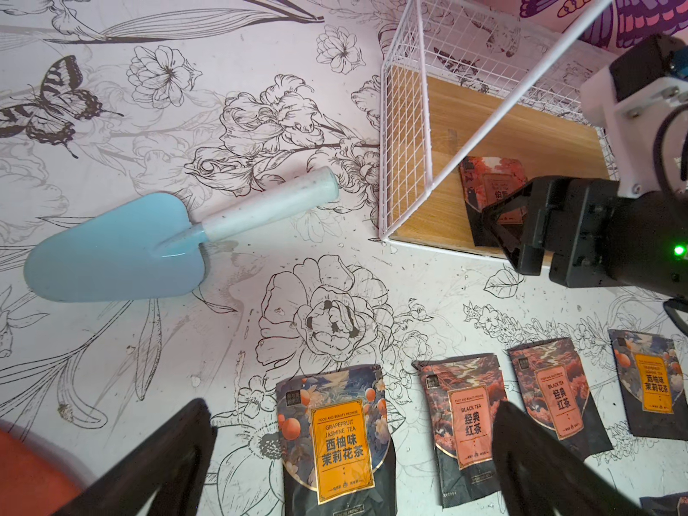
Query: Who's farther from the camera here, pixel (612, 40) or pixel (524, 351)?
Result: pixel (612, 40)
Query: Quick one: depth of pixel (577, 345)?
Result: 271 millimetres
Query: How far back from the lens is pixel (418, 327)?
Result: 238 millimetres
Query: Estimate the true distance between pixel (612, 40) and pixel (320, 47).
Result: 530 millimetres
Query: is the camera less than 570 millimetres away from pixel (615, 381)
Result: yes
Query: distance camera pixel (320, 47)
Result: 303 millimetres
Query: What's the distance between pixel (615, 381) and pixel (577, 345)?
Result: 48 millimetres
